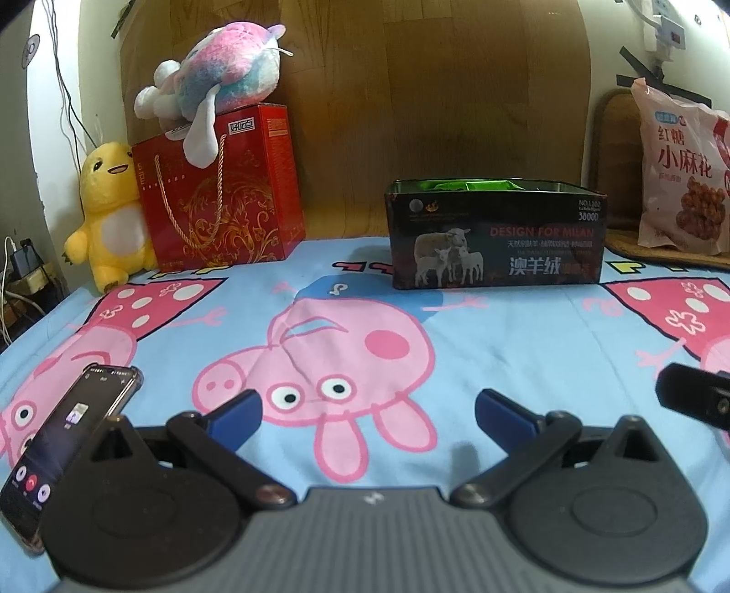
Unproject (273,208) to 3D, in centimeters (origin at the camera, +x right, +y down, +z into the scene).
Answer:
(-11.7, -12.1, 36.9)

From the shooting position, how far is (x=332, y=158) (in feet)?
1.397

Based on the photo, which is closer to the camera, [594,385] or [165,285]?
[594,385]

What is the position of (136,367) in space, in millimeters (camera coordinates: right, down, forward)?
(-171, 40, 198)

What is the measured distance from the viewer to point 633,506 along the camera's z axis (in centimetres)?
4.1

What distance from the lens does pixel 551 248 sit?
0.255 meters

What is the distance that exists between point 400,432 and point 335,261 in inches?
9.56

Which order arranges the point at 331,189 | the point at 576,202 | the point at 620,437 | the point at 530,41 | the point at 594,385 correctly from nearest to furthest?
1. the point at 620,437
2. the point at 594,385
3. the point at 576,202
4. the point at 530,41
5. the point at 331,189

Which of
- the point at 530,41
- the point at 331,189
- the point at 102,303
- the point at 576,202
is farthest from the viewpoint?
the point at 331,189

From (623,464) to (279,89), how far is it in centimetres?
50.7

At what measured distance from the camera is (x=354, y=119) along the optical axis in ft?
1.280

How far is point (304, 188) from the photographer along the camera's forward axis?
17.93 inches

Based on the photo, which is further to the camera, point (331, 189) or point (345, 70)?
point (331, 189)

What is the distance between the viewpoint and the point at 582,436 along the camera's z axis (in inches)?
2.96

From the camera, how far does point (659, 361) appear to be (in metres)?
0.162

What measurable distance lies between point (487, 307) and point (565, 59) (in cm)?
34.0

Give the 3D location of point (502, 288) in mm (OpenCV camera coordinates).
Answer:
(108, -20, 271)

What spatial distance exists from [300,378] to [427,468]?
0.311 feet

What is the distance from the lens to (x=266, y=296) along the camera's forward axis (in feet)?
0.986

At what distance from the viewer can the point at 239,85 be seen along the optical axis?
29.2cm

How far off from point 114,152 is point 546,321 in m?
0.539

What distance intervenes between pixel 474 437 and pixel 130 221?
48.1 centimetres

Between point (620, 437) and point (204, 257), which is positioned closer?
point (620, 437)
